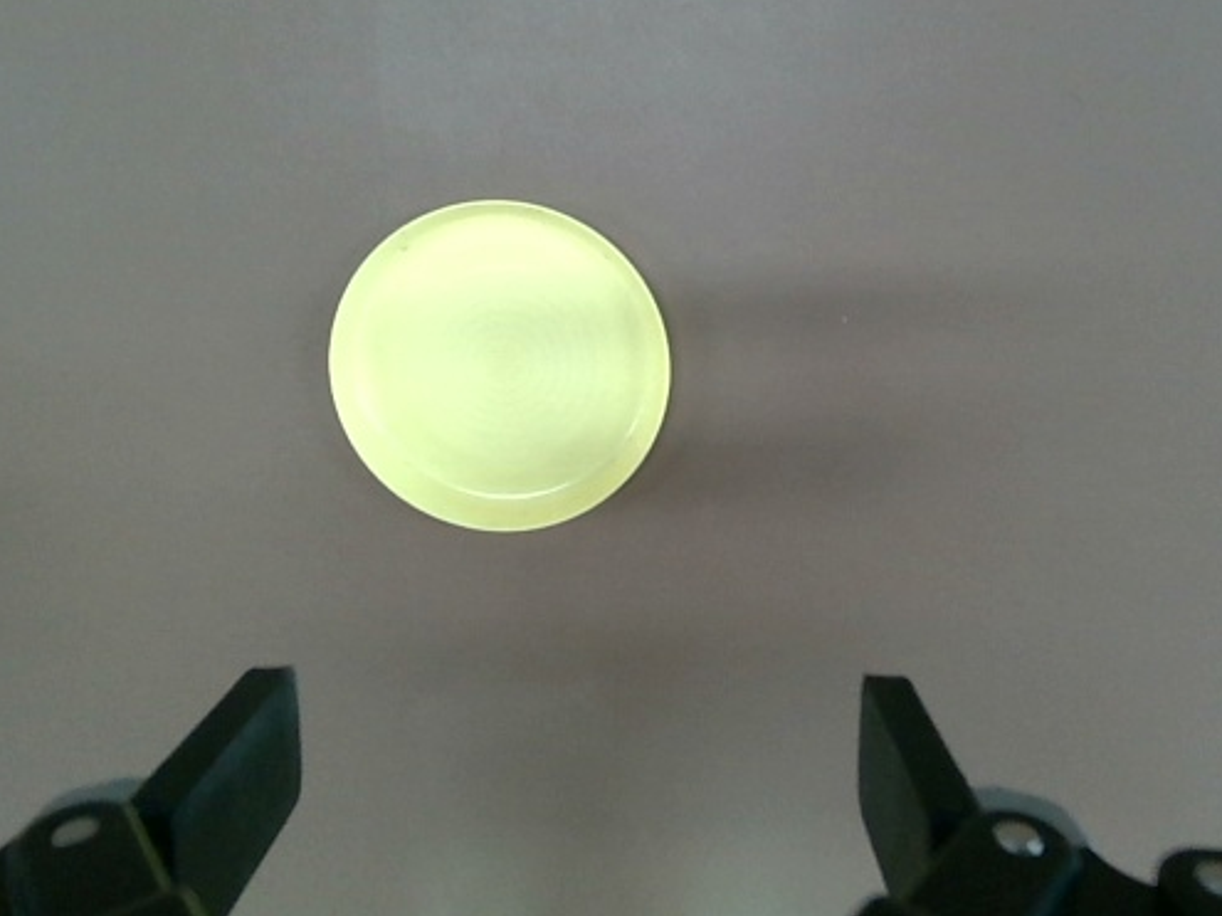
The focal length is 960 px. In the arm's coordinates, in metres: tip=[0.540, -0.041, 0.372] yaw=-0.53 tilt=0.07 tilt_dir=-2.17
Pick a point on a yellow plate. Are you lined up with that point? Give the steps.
Yellow plate: pixel (499, 337)
Spot straight below the gripper: (627, 329)
Offset right in the image ≈ -0.071 m
Offset up in the image ≈ -0.003 m
Image right, in the arm's axes = (cos(yaw), sin(yaw)) = (cos(-0.53), sin(-0.53)) = (0.863, -0.506)
Image up, in the arm's axes = (-sin(yaw), cos(yaw)) = (0.506, 0.863)
Move = offset right × image right + offset up × image up = -0.071 × (0.863, -0.506) + (-0.003) × (0.506, 0.863) = (-0.063, 0.033) m
Goal = tip + move = (0.540, -0.041) + (-0.063, 0.033) = (0.477, -0.008) m
Distance to move = √((-0.063)² + 0.033²) = 0.071 m
Lined up (within 0.02 m)? 0.071 ≥ 0.02, so no
